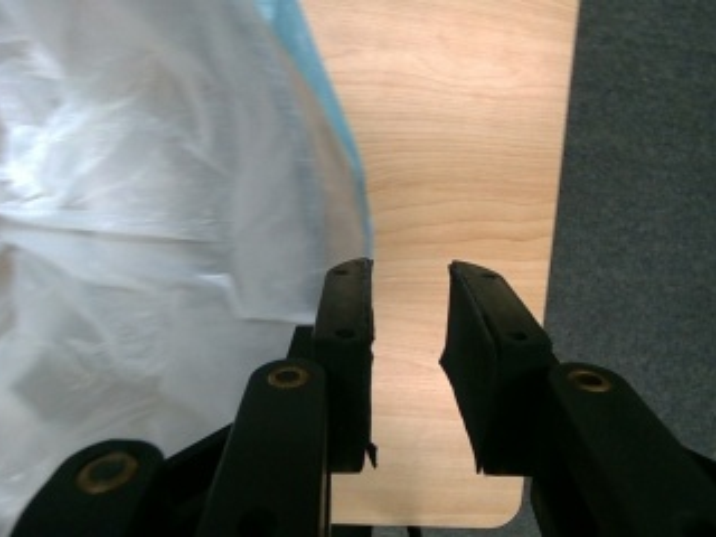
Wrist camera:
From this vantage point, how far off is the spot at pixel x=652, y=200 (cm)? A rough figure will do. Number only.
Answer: 103
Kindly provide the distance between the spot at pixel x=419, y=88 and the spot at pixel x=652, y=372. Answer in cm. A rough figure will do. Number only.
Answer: 101
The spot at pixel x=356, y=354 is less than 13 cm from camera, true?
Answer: Yes.
